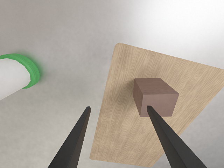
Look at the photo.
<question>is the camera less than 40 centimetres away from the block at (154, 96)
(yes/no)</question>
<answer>yes</answer>
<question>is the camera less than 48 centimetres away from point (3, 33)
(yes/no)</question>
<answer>yes</answer>
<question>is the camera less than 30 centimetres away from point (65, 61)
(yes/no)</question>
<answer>yes</answer>
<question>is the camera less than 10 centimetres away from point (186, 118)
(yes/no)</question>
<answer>no</answer>
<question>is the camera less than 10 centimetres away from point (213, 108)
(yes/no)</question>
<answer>no</answer>
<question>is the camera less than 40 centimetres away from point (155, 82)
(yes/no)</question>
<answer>yes</answer>
